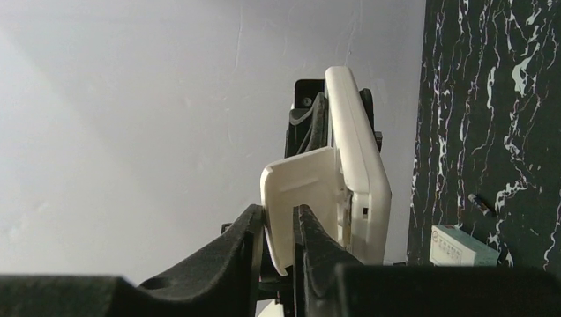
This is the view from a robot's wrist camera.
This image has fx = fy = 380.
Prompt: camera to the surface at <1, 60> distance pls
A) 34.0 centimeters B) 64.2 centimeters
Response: B) 64.2 centimeters

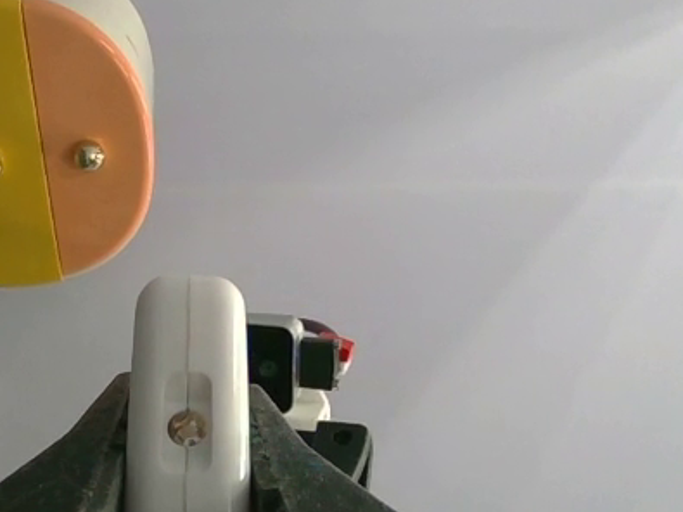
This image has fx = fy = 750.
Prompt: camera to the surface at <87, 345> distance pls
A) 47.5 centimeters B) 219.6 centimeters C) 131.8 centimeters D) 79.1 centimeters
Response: D) 79.1 centimeters

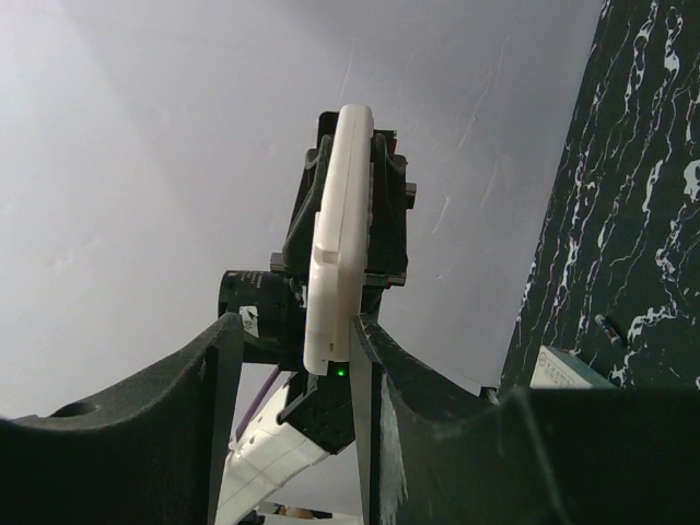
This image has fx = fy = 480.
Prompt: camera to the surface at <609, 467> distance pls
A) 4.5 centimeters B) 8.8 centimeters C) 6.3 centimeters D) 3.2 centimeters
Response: D) 3.2 centimeters

